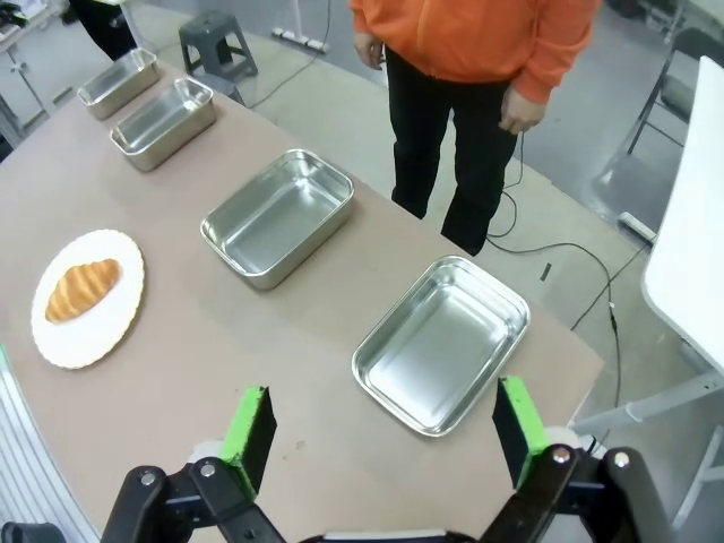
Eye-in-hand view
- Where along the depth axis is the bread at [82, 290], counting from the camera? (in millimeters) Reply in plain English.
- The distance from the camera to the bread at [82, 290] is 477mm.
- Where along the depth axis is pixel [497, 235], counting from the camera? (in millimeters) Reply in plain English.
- The distance from the camera to pixel [497, 235] is 1604mm.
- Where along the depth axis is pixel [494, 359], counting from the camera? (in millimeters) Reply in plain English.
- The distance from the camera to pixel [494, 359] is 452mm.
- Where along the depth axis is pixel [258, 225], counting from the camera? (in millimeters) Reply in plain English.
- The distance from the camera to pixel [258, 225] is 554mm.
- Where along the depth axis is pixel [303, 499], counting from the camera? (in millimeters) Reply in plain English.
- The distance from the camera to pixel [303, 499] is 392mm.
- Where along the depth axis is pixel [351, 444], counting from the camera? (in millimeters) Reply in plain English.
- The distance from the camera to pixel [351, 444] is 420mm.
